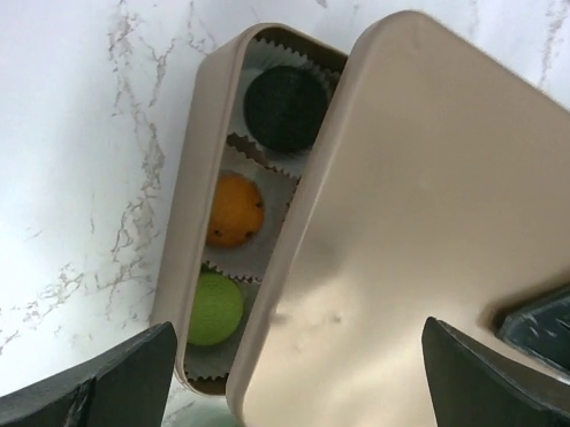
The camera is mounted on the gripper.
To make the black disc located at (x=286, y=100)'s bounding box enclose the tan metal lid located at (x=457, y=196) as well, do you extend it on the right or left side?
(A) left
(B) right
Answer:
(B) right
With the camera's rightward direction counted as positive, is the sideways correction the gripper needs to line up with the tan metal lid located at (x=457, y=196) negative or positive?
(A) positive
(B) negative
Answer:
(A) positive
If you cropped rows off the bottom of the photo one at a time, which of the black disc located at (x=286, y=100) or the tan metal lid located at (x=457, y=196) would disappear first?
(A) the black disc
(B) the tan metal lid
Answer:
(B) the tan metal lid
